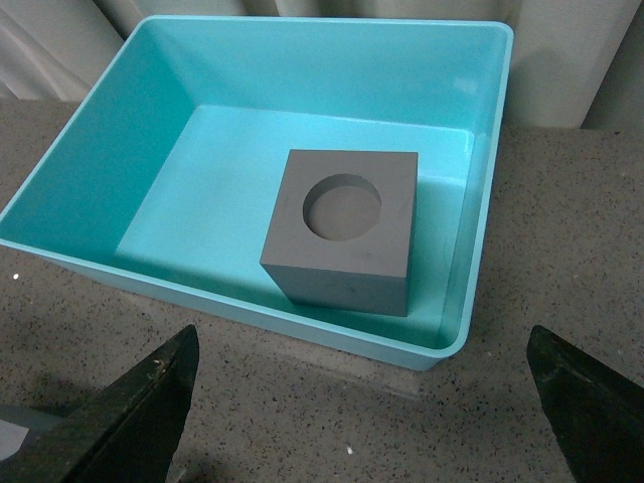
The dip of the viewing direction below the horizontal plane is 60°.
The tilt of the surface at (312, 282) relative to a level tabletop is 90°.
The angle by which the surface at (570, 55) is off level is 88°.
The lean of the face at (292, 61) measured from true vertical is 2°.
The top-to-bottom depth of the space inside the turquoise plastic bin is 3.9 in.
